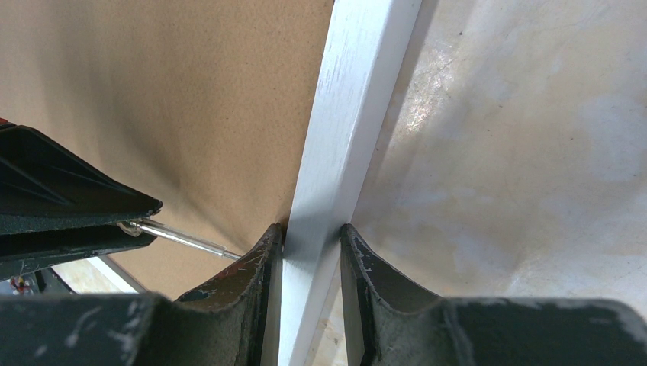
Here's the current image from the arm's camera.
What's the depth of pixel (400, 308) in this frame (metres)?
0.064
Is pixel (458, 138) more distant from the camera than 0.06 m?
yes
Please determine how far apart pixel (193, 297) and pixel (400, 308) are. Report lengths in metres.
0.044
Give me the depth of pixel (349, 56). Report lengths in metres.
0.106
